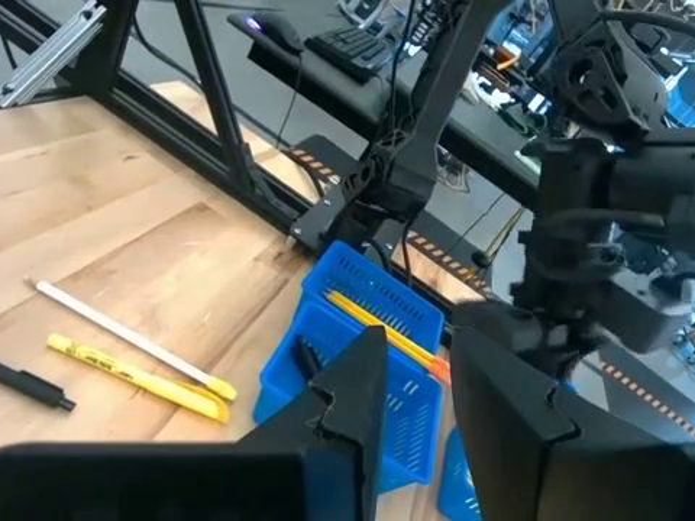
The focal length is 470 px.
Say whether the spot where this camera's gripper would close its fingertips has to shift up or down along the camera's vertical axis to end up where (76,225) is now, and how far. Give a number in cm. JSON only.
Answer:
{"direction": "up", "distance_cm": 5.1}

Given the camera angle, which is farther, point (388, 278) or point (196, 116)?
point (196, 116)

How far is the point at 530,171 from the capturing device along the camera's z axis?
3.094 feet

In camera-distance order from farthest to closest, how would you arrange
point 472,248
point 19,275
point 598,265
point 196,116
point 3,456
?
point 472,248, point 196,116, point 19,275, point 598,265, point 3,456

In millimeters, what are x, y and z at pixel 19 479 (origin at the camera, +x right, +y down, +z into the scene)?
(-25, 17, 37)

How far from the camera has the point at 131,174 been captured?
0.53 metres

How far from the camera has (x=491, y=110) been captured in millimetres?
1168

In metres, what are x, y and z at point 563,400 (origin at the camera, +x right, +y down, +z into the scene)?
(0.033, 0.021, 0.069)

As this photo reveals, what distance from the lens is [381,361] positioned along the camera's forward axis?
8.6 centimetres

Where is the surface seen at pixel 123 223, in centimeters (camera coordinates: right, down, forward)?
(-21.4, -3.5, 46.6)

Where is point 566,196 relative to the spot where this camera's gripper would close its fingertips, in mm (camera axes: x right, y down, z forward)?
(130, -62, 199)

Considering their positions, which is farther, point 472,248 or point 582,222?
point 472,248

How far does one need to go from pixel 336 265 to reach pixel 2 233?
0.30 m

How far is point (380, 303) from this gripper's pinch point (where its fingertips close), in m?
0.44

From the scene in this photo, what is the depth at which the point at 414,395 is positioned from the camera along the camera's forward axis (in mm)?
448

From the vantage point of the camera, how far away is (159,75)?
698 mm

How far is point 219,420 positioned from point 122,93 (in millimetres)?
457

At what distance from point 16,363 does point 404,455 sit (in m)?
0.30

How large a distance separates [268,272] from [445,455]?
26.3 cm

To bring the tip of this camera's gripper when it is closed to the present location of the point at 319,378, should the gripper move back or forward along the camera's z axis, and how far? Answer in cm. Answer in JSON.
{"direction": "back", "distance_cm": 3.1}

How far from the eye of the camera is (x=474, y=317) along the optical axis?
0.986 feet

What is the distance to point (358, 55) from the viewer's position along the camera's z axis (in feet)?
3.52

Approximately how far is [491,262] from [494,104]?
0.44 m

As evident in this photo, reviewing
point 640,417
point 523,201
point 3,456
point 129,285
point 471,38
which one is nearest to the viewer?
point 3,456

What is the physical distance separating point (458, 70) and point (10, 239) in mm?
438

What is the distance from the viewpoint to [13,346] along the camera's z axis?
33.1 cm

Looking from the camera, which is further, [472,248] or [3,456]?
[472,248]
